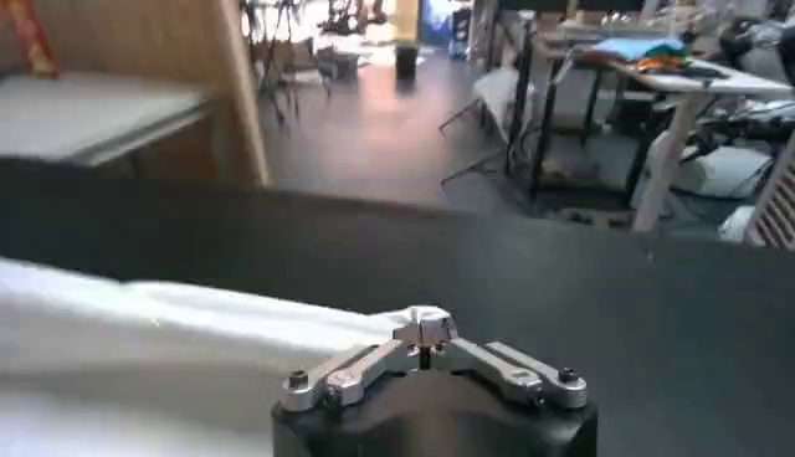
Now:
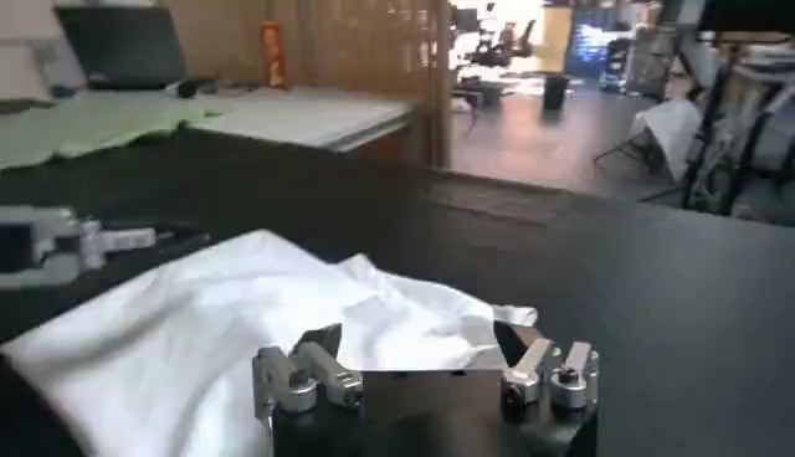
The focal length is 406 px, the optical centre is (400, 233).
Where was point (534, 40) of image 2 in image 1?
[387, 8]
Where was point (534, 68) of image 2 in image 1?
[389, 37]
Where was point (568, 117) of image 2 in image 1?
[420, 86]
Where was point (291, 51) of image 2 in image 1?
[56, 29]
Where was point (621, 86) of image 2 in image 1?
[467, 53]
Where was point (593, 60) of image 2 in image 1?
[442, 28]
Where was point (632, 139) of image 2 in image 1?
[472, 106]
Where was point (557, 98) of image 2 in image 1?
[408, 68]
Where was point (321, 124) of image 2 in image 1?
[79, 126]
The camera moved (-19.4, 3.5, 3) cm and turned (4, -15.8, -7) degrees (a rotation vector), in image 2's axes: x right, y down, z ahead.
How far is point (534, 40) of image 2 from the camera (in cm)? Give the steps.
Match in image 1: (387, 8)
Lens distortion: small
With the camera's turn undone = (387, 8) rotated by (-4, 15.8, 7) degrees = (526, 43)
Shift in x = 526 - 534 = -8 px, too small to triangulate
Estimated depth ≈ 589.1 cm
